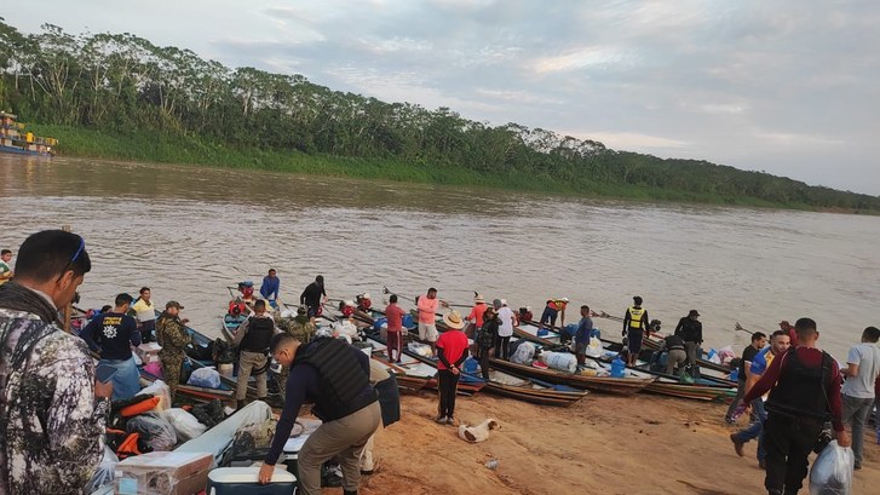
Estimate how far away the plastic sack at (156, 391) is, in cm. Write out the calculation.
Edges: (144, 386), (170, 407)
True size ≈ 31.0 cm
Apparent size = √((170 − 144)² + (407 − 386)²) = 33 px
Focal length ≈ 580 px
Depth = focal length × true size ÷ apparent size = 580 × 31.0 ÷ 33 = 544.8 cm
